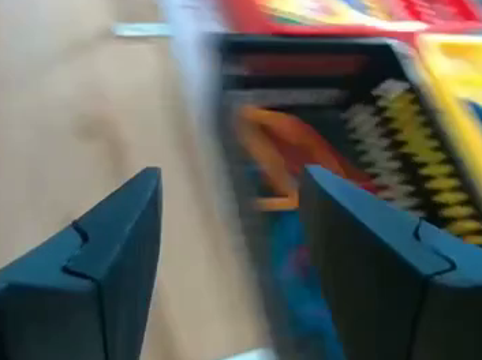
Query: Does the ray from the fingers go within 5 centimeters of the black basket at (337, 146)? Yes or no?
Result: No.
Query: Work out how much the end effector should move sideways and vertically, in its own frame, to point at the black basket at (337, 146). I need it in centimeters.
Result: Right: 6.4 centimeters, down: 4.4 centimeters.
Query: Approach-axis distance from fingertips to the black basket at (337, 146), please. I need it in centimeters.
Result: 12.3 centimeters.
